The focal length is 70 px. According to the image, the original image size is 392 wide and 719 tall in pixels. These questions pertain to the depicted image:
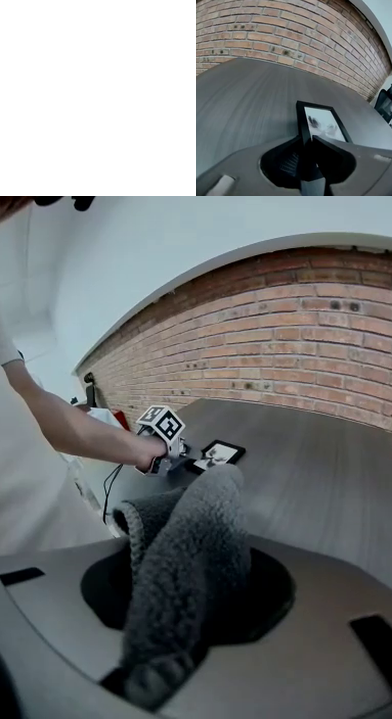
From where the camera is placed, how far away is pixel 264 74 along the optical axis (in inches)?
11.63

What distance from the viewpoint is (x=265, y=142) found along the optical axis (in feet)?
0.318

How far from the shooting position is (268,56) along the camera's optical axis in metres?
0.459

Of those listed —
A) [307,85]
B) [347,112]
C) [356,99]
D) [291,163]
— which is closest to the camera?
[291,163]

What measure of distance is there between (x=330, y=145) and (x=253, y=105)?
15.8 cm

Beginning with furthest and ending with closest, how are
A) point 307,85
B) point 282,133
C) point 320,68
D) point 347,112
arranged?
1. point 320,68
2. point 307,85
3. point 347,112
4. point 282,133

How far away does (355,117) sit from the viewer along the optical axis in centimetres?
20.6

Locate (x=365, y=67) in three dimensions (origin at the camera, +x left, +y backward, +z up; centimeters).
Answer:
(-75.3, -50.0, 35.5)

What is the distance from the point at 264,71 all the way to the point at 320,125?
1.057 feet

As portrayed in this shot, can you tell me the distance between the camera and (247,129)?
105 mm

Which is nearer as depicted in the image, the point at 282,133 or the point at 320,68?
the point at 282,133

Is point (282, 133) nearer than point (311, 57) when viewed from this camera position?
Yes

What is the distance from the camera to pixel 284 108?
165 mm

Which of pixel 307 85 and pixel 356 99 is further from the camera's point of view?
pixel 356 99

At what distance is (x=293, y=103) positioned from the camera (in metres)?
0.188

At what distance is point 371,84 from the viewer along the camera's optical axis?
2.076 ft

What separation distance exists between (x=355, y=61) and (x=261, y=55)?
31.61 inches

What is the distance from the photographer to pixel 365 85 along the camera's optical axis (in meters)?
0.634

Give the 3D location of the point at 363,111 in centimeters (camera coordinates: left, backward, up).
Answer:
(-38.2, -27.5, -7.3)

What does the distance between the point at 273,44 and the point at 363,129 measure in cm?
65.8

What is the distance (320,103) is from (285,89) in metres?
0.123

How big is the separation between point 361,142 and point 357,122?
87 millimetres

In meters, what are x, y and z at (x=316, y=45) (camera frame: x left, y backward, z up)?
(-0.140, -0.427, 0.374)
